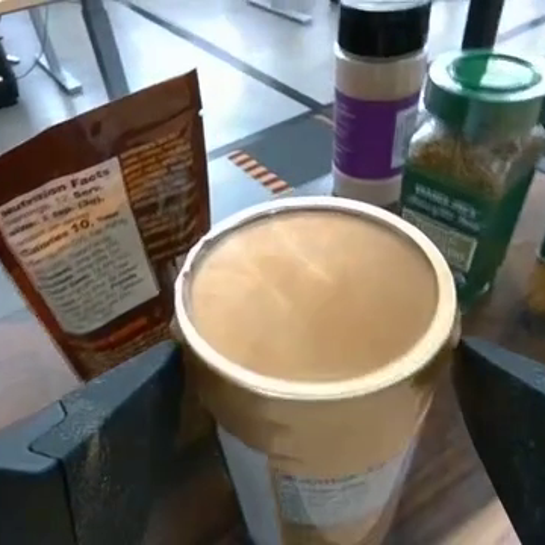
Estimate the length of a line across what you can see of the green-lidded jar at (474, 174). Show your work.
Physical size ≈ 4.9 cm
Edge pixels: (408, 157), (528, 188)
Size in pixels = √((528 - 408)² + (188 - 157)²) = 124 px
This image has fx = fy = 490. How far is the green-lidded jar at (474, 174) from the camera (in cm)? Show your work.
Distance from the camera = focal length · physical size / size in pixels = 490 · 4.9 / 124 = 19.4 cm
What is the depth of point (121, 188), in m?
0.16
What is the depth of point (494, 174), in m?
0.18
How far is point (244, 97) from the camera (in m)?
2.49
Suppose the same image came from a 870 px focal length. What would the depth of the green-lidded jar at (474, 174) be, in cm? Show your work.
Distance from the camera = focal length · physical size / size in pixels = 870 · 4.9 / 124 = 34.4 cm
